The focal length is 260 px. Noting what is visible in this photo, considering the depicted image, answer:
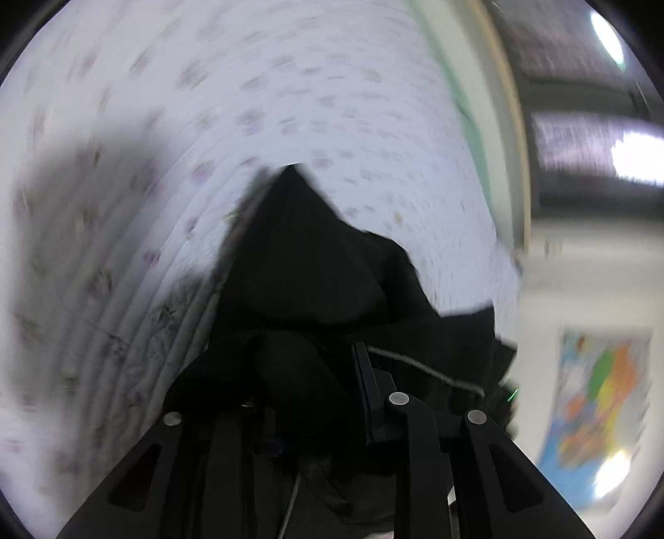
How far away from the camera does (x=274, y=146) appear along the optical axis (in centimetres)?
16.1

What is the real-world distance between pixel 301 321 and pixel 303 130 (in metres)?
0.148

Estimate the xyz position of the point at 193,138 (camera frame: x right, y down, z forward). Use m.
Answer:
(-0.077, -0.082, 0.114)

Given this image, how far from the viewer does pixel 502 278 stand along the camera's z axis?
0.778 metres

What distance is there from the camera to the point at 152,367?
108mm

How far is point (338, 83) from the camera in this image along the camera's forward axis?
20.3cm

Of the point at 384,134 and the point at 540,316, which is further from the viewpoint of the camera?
the point at 540,316

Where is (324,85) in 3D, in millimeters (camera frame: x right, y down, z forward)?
(-4, -185, 189)

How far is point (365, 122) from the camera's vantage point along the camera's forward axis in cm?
24.6

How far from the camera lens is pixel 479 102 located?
49.8 cm

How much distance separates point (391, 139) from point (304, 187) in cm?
20.1

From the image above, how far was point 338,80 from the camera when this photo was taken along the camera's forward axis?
203 mm

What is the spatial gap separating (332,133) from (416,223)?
0.700 ft

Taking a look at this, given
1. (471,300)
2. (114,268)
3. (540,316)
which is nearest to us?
(114,268)

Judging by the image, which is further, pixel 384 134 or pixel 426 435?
pixel 384 134

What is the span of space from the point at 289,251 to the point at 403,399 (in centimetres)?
10.8

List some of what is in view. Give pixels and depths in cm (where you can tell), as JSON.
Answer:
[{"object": "floral quilt", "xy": [166, 125], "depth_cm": 9.9}, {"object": "grey drawstring", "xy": [428, 369]}, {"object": "coloured wall map", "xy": [602, 398]}, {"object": "black garment", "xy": [316, 265], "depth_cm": 15.9}, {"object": "window", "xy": [581, 125]}]

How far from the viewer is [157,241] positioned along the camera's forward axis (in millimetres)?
109
